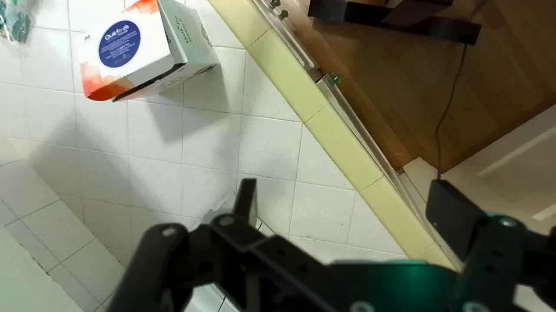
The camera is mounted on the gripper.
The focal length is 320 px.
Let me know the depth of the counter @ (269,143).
Approximately 55.9 cm.
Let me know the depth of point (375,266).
Approximately 9.5 cm.
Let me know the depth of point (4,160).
Approximately 61.8 cm.
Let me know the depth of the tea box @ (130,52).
Approximately 41.5 cm.
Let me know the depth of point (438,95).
Approximately 137.7 cm.
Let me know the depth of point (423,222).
Approximately 57.4 cm.
